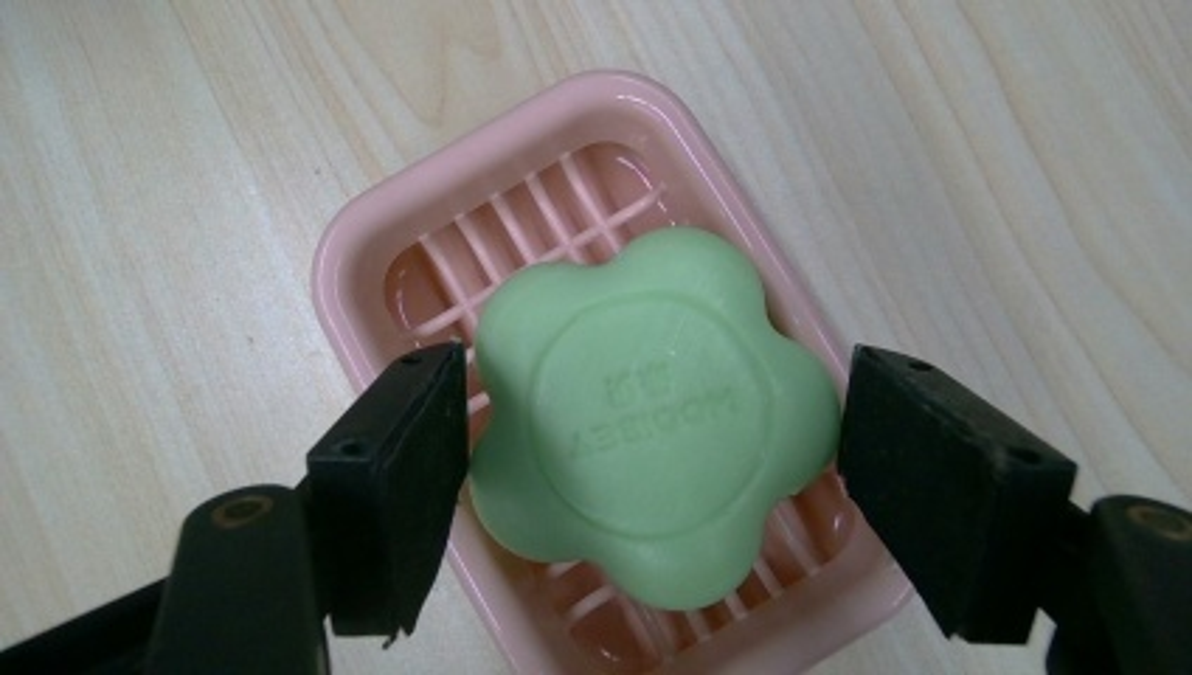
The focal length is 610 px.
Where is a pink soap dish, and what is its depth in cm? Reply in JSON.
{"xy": [594, 167], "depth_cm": 12.5}
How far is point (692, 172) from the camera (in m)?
0.117
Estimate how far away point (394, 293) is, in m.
0.120
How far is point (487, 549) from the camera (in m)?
0.111
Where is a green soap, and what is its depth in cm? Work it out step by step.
Position in the image: (664, 426)
Edge pixels: (475, 341), (820, 471)
Size in the image = sqrt((820 - 475)**2 + (471 - 341)**2) = 369 px
Physical size ~ 5.2 cm
Distance from the camera = focal length * physical size / size in the image = 610 * 5.2 / 369 = 8.6 cm
